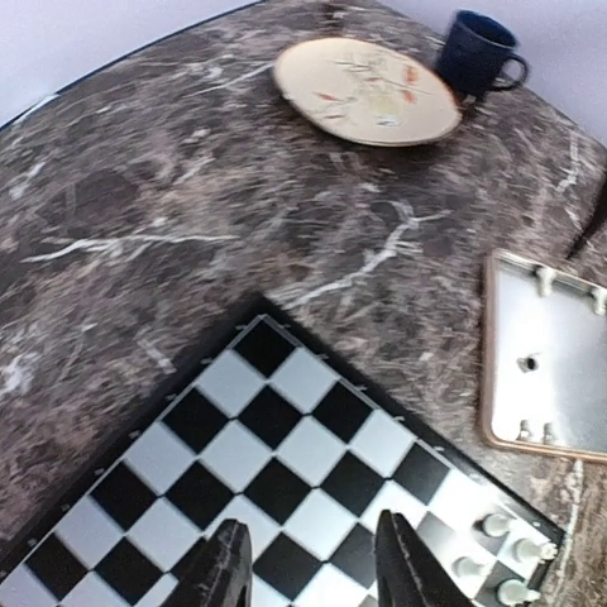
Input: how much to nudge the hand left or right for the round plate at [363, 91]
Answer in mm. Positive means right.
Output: +59
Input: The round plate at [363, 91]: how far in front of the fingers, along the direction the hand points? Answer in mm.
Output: 423
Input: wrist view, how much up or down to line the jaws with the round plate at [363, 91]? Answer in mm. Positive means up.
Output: +124
